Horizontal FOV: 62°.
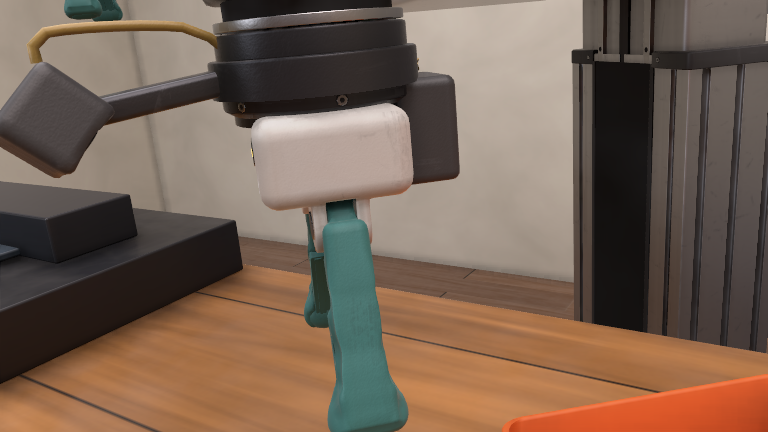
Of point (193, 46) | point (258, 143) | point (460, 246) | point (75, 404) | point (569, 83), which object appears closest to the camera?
point (258, 143)

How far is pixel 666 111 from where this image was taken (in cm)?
61.1

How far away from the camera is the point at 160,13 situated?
3.191m

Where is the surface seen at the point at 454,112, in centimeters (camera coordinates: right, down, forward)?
(2.4, -3.5, 21.6)

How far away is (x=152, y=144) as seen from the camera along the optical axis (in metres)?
3.498

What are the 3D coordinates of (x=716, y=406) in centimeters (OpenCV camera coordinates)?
(13.7, 7.9, 26.5)

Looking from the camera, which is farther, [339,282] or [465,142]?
[465,142]

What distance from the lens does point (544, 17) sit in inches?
85.40

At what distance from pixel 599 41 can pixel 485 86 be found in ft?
5.489

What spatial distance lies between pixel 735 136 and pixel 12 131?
61.2 cm

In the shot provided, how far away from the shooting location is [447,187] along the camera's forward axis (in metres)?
2.561

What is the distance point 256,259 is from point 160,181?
97.9 cm

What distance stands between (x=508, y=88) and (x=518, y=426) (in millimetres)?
2162

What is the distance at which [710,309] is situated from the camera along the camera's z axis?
0.643m

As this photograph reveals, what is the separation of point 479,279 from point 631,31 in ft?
6.172

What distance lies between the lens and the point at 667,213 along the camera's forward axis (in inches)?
24.98

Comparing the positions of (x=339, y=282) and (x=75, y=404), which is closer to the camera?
(x=339, y=282)

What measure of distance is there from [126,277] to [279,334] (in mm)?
123

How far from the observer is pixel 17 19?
2860 mm

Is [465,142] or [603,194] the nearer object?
[603,194]

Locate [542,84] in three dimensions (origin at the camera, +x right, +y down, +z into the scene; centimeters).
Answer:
(55.1, -45.7, 223.6)

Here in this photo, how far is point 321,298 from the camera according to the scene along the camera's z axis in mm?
277

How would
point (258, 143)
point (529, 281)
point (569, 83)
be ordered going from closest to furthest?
1. point (258, 143)
2. point (569, 83)
3. point (529, 281)
